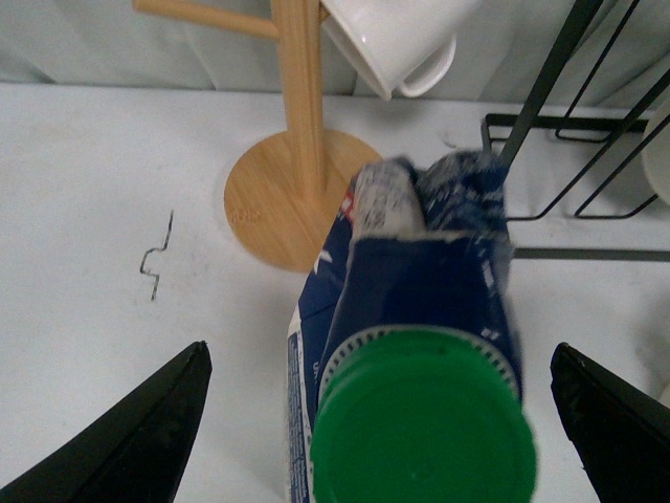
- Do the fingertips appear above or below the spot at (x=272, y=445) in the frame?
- above
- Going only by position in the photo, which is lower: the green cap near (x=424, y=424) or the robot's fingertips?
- the green cap near (x=424, y=424)
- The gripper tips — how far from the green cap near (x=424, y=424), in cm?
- 5.0 centimetres
